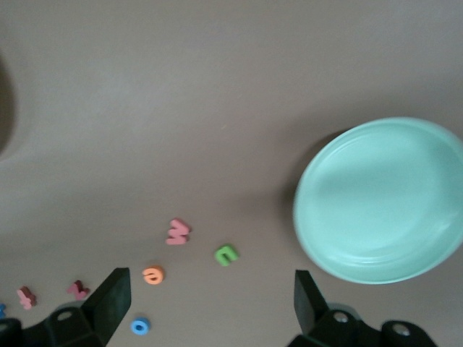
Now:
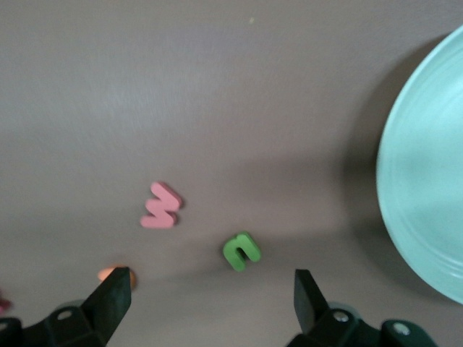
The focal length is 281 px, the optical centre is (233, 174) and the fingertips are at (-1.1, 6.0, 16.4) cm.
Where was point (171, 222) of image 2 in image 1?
[183, 240]
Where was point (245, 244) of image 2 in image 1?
[228, 251]
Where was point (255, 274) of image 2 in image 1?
[234, 267]
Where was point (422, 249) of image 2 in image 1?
[323, 246]
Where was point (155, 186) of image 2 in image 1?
[173, 221]
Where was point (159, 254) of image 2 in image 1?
[177, 258]
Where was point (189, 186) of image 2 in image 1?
[193, 219]
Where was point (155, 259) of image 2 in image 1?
[175, 262]
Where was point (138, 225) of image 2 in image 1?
[164, 243]
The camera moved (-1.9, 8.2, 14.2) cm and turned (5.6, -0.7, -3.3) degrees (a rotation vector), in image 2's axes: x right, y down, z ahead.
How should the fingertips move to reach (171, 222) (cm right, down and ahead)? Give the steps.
In image 1: (183, 240)
Lens distortion: small
Without the rotation = (183, 240) rotated by (-5.6, 0.7, 3.3) degrees = (181, 267)
Shift in y = 267 - 222 = 45 px
Pixels from centre = 267 - 174 = 93 px
Depth = (focal length × move down - pixels from centre × move ahead) / shift = (281 × 8.2 - 93 × 14.2) / 45 = (2304.2 - 1320.6) / 45 = 983.6 / 45 = 21.9 cm
Right of the camera = (x - centre x) × depth / focal length = (171 - 233) × 21.9 / 281 = -4.8 cm
Down from the camera = (y - centre y) × depth / focal length = (222 - 174) × 21.9 / 281 = 3.7 cm
From the fingertips = (right, down, depth) - fingertips = (-4.8, 3.7, 21.9) - (-1.1, 6.0, 16.4) = (-3.7, -2.3, 5.5) cm
Is that point where the fingertips would close? no
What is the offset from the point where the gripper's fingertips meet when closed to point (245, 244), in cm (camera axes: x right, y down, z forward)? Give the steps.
In image 1: (228, 251)
Lens distortion: small
Without the rotation = (228, 251) rotated by (-5.6, 0.7, 3.3) degrees = (226, 281)
Shift in y = 281 - 244 = 37 px
Pixels from centre = 281 - 174 = 107 px
Depth = (focal length × move down - pixels from centre × move ahead) / shift = (281 × 8.2 - 107 × 14.2) / 37 = (2304.2 - 1519.4) / 37 = 784.8 / 37 = 21.2 cm
Right of the camera = (x - centre x) × depth / focal length = (245 - 233) × 21.2 / 281 = 0.9 cm
Down from the camera = (y - centre y) × depth / focal length = (244 - 174) × 21.2 / 281 = 5.3 cm
From the fingertips = (right, down, depth) - fingertips = (0.9, 5.3, 21.2) - (-1.1, 6.0, 16.4) = (2.0, -0.7, 4.8) cm
Is that point where the fingertips would close? no
